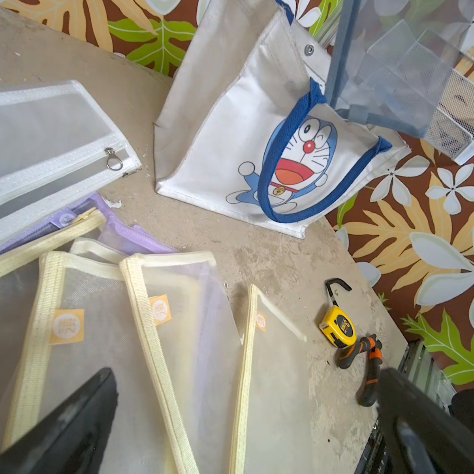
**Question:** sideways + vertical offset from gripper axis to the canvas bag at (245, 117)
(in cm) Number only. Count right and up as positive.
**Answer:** (-0.2, 6.2)

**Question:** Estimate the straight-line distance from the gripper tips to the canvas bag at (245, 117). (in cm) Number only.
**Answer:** 27.9

